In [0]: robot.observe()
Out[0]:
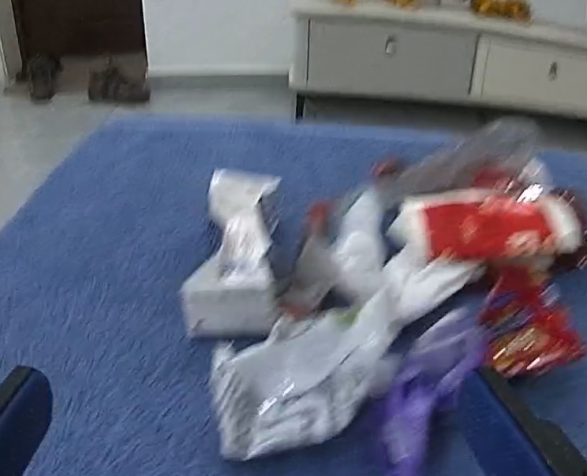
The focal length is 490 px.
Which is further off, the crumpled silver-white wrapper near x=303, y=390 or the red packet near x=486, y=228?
The red packet
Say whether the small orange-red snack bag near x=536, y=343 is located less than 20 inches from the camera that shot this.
Yes
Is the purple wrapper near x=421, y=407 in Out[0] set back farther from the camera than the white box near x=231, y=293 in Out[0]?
No
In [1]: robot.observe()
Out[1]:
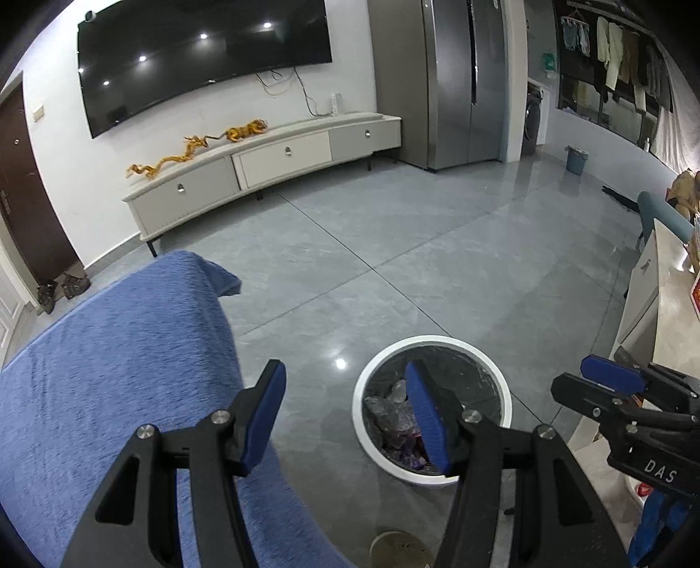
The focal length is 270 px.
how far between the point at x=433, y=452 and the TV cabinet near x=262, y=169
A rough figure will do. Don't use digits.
Sixty-two inches
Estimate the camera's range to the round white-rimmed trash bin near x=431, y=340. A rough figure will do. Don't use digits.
Seventeen inches
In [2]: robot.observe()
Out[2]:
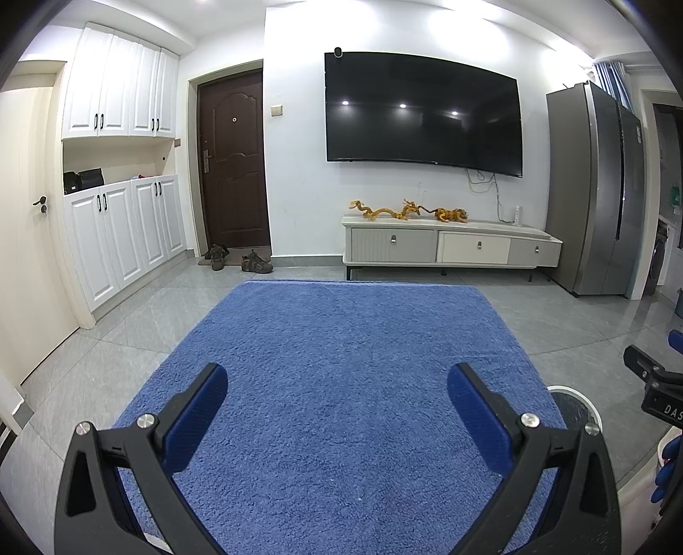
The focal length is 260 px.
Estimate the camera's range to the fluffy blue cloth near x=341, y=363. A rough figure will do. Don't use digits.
Fifteen inches
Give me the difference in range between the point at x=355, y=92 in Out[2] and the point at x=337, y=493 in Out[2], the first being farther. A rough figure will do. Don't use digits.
Forty-nine inches
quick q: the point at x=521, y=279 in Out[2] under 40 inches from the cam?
No
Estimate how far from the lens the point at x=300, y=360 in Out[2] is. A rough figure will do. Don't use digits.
Fifteen inches
